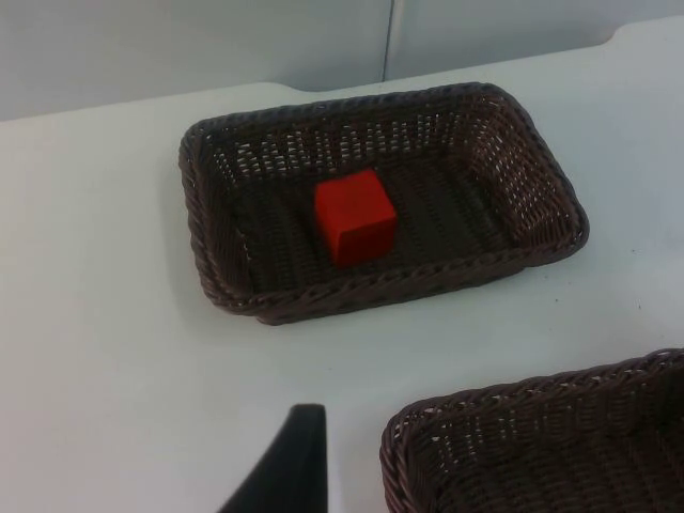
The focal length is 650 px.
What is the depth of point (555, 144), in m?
0.644
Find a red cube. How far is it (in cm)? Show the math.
Position in the image: (355, 217)
Edges: (342, 177), (369, 259)
Apparent span = √((369 − 342)² + (259 − 177)²) = 86 px
Actual span ≈ 6.8 cm
Distance from the camera = focal length × actual span / apparent span = 650 × 6.8 / 86 = 51.4 cm
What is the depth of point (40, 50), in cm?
57.6
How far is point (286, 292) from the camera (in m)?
0.449
